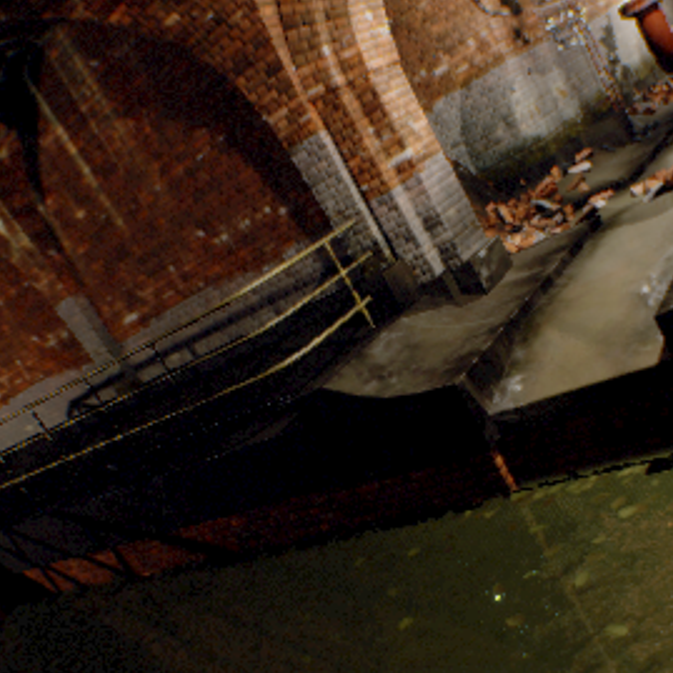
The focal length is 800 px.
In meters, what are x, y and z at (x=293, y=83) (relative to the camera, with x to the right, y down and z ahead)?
(-0.38, -2.47, 8.39)

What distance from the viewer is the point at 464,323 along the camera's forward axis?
779cm

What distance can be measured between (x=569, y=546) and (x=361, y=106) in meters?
4.82

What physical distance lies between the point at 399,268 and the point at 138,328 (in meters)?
4.61

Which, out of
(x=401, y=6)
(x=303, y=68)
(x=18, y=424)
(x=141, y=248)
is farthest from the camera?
(x=18, y=424)

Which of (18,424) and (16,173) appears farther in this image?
(18,424)

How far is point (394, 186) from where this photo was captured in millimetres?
8511

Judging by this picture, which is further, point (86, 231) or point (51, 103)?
point (86, 231)

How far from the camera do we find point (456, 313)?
26.7 feet

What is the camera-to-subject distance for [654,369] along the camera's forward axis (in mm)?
5612

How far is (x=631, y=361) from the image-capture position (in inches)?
229

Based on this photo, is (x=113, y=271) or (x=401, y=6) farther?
(x=401, y=6)

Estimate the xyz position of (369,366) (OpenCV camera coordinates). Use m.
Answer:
(0.32, 0.30, 7.34)

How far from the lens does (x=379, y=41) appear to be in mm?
8488

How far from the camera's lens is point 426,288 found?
8615 mm

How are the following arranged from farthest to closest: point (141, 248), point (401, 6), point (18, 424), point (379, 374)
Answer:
point (18, 424), point (401, 6), point (141, 248), point (379, 374)

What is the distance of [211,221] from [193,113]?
4.07 ft

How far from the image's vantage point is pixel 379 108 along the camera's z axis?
8347mm

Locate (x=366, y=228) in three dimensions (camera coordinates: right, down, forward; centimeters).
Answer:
(36, -110, 873)

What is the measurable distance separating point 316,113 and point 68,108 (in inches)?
143

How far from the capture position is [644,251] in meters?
7.40

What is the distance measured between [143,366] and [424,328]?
542 centimetres

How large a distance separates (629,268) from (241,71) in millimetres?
4358
